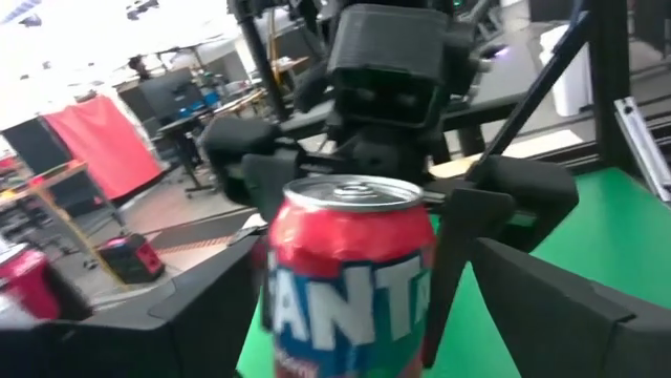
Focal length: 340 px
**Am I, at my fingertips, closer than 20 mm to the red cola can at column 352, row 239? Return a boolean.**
True

